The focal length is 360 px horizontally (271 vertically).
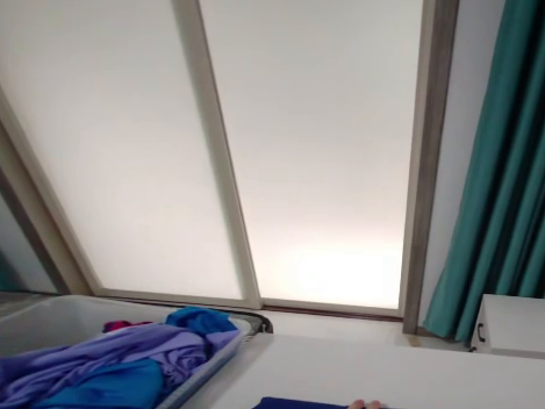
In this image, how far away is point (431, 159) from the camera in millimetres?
1284

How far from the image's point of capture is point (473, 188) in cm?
113.0

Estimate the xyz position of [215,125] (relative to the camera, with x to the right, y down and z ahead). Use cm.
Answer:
(-17.0, -37.1, 170.2)

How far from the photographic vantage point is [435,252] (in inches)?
52.91

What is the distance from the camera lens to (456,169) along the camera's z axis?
3.837 feet

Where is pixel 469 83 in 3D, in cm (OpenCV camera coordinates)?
(56.4, -49.7, 110.4)

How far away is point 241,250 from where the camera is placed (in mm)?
2039

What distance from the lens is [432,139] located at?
4.135 feet

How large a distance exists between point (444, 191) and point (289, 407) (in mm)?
1092

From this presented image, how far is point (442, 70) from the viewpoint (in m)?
1.18

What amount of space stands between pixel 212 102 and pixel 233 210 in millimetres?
571

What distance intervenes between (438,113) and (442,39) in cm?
24.6

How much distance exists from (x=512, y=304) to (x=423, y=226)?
20.90 inches

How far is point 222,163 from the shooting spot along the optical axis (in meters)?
1.79

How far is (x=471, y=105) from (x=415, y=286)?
37.85 inches

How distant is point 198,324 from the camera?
0.62 metres

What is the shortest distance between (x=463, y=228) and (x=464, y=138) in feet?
1.27

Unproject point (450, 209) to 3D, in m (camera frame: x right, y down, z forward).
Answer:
(0.599, -0.007, 1.244)
